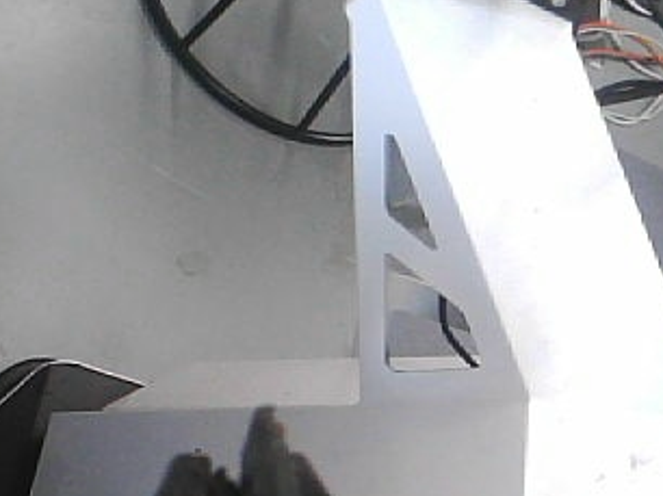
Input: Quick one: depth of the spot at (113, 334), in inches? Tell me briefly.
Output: The z-distance from the camera to the spot at (113, 334) is 46.4 inches.
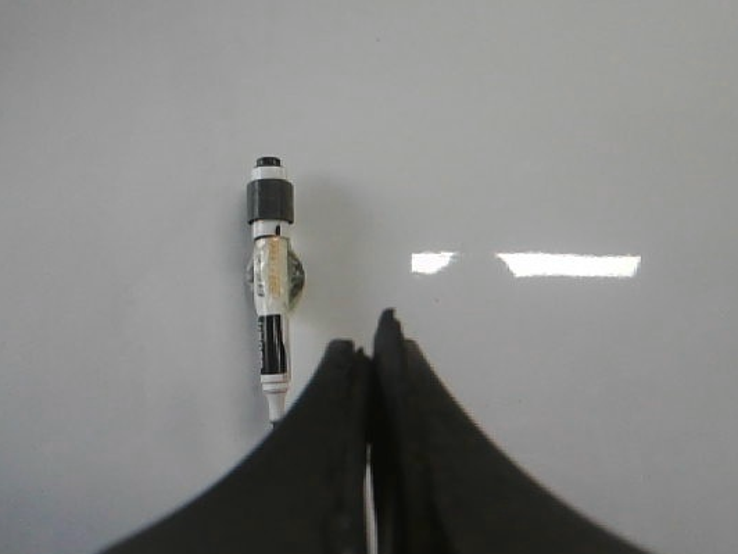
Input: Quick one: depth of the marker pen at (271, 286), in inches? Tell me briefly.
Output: The z-distance from the camera to the marker pen at (271, 286) is 13.6 inches.
